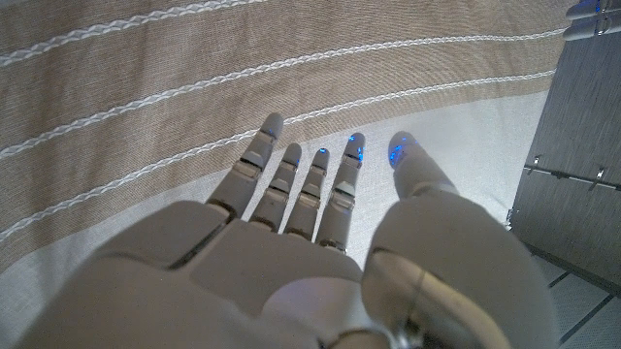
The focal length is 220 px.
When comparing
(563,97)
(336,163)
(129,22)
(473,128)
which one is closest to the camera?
(129,22)

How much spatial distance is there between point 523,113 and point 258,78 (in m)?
0.897

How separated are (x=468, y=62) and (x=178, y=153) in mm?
776

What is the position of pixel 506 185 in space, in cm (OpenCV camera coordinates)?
(75.3, 1.2, 85.2)

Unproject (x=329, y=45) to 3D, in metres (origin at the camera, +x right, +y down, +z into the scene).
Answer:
(0.033, -0.274, 0.468)

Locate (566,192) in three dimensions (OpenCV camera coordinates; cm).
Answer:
(165.7, 6.2, 142.8)

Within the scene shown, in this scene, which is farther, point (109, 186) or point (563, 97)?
point (563, 97)

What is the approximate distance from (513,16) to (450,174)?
0.444 m

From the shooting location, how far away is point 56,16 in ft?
1.074

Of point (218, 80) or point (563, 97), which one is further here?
point (563, 97)

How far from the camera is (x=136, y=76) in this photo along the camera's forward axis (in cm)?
37.4

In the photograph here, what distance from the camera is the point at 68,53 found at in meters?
0.342

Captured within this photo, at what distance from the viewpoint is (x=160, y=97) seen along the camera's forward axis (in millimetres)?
399

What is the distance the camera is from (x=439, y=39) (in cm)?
55.8

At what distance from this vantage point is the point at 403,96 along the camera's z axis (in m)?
0.568

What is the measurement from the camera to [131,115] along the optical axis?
1.275ft

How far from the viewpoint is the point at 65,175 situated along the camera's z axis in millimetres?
388

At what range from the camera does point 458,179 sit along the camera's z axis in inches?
29.33

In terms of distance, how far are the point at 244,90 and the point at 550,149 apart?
200.0cm

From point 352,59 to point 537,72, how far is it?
674 mm

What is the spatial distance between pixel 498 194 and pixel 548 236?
124.1 cm

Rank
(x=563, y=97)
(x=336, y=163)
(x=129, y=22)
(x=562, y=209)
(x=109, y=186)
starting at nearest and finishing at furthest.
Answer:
(x=129, y=22), (x=109, y=186), (x=336, y=163), (x=563, y=97), (x=562, y=209)

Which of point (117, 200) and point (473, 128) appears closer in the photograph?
point (117, 200)
